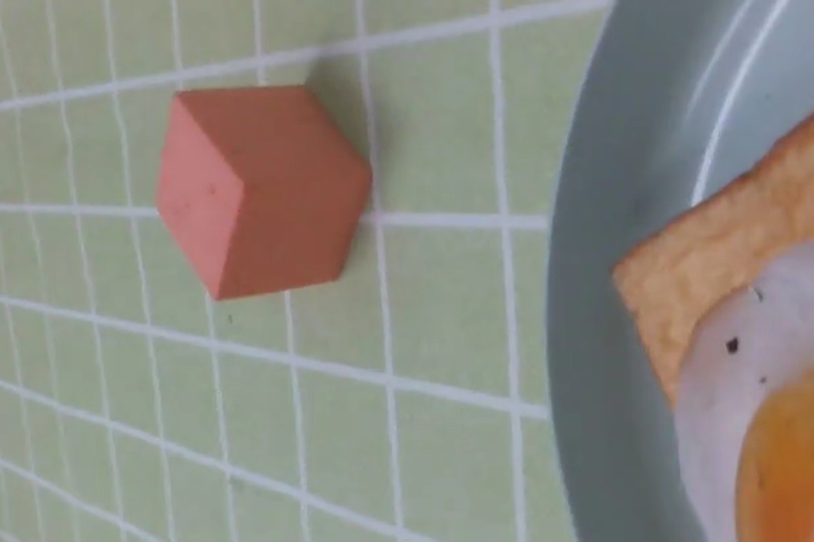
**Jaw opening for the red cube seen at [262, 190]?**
5.4 centimeters

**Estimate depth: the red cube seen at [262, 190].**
27.1 centimeters

